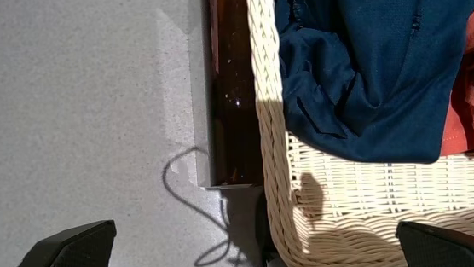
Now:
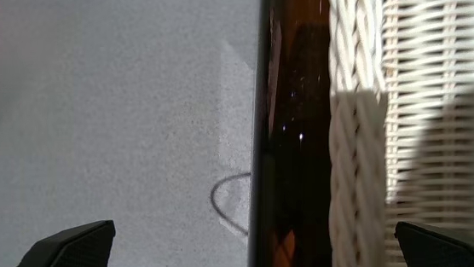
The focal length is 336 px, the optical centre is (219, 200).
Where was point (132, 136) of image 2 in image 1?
[81, 102]
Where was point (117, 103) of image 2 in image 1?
[61, 71]
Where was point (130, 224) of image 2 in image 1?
[90, 183]
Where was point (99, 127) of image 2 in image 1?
[46, 95]
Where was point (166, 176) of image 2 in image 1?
[118, 135]
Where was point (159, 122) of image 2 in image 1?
[106, 86]
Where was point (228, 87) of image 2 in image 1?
[166, 51]
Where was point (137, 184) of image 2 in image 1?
[92, 145]
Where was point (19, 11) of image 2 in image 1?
out of view
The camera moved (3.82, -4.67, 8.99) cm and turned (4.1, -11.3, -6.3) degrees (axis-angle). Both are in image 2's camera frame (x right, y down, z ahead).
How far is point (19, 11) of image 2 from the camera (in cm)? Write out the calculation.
Match in image 1: out of view, so can't triangulate
Depth by eye ~ 64.4 cm
